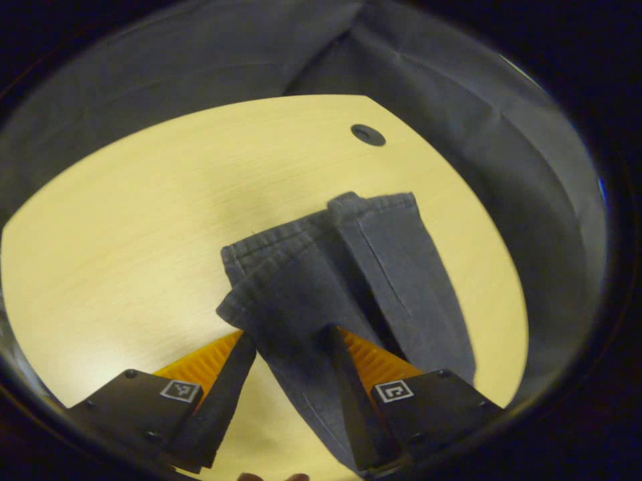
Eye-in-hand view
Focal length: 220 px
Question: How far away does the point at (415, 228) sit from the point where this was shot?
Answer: 25.7 cm

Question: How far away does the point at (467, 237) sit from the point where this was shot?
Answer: 30.4 cm

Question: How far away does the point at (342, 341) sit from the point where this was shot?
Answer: 14.7 cm

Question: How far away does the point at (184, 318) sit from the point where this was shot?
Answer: 15.5 cm

